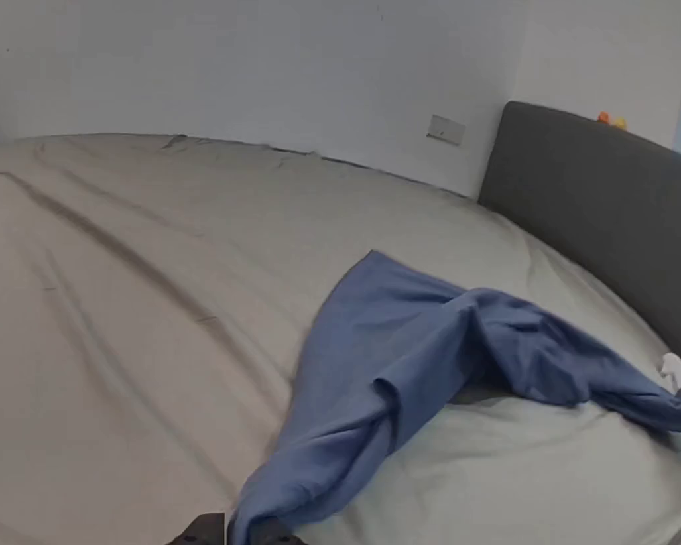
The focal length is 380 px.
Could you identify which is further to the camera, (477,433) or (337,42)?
(337,42)

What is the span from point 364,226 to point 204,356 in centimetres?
49.1

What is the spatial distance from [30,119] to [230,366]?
4.830 feet

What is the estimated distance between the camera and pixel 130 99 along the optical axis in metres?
1.160

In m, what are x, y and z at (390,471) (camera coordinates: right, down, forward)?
(0.039, 0.128, 0.227)

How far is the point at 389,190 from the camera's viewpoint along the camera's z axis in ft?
3.807

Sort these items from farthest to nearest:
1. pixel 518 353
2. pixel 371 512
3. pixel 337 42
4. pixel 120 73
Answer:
pixel 337 42 → pixel 120 73 → pixel 518 353 → pixel 371 512

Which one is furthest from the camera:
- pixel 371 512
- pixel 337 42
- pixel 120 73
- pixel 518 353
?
pixel 337 42

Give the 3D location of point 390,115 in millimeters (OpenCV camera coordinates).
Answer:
(226, -639, 1483)

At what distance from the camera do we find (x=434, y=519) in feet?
0.658

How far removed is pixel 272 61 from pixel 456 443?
1.384 meters

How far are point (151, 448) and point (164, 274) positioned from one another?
222mm

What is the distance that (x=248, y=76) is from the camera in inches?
49.84

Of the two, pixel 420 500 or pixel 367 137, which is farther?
pixel 367 137

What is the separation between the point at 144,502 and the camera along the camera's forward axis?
15.1cm

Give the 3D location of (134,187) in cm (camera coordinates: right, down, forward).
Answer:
(-37.1, -17.7, 63.1)

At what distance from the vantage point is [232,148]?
1206 mm

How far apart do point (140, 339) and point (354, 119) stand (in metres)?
1.376

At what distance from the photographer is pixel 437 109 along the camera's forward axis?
1.526 metres

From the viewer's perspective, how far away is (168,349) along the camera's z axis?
0.265 meters

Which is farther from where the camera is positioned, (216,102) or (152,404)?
(216,102)

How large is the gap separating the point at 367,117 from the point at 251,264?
3.982 feet

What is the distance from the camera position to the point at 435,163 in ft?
5.362
